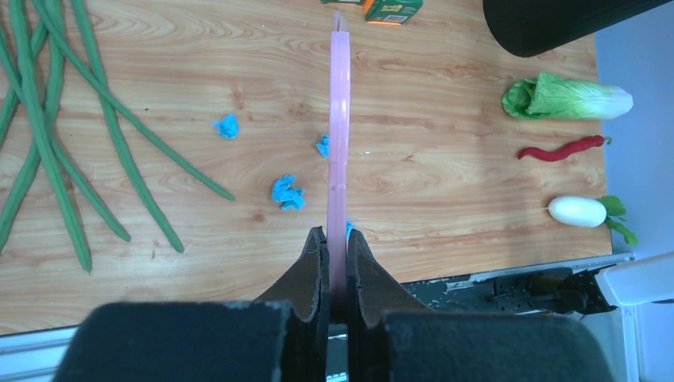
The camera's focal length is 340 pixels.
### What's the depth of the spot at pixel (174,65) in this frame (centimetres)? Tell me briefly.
Close to 45.4 cm.

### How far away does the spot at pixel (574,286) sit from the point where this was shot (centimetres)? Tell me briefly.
The depth is 54.2 cm.

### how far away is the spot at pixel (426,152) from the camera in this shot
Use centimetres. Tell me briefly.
Approximately 59.0 cm.

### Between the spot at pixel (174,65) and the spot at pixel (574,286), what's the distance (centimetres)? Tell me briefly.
I'd say 67.9 cm.

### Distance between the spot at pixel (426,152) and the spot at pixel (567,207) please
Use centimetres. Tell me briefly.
Best guess: 31.1 cm.

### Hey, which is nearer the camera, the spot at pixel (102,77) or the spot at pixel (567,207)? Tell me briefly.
The spot at pixel (102,77), it seems.

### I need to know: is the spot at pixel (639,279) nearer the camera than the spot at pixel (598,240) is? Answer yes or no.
yes

